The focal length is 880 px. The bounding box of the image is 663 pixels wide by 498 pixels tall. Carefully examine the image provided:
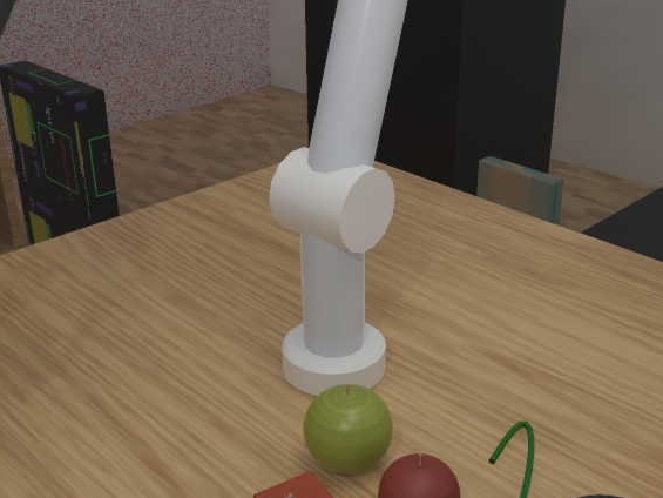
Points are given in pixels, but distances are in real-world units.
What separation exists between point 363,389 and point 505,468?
14.5 centimetres

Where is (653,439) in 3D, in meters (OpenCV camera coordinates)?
(0.297, 0.176, 0.805)

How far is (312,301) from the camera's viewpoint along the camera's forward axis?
2.795 ft

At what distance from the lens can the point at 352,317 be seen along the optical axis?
85.9 centimetres

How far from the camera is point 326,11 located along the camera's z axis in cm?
268.5

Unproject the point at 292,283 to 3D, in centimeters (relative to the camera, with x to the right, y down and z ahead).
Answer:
(-4.7, 4.3, 108.3)

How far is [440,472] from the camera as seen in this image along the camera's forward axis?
0.686 m

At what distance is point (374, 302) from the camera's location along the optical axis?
1039 mm

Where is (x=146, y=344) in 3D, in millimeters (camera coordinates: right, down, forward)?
(-201, 104, 964)

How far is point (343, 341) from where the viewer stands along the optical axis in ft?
2.841

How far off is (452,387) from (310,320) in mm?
160

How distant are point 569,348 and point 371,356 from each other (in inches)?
9.03

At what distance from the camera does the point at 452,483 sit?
0.686 metres

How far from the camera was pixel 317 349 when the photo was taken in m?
0.874

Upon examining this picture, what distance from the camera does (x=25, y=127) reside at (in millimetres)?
2701
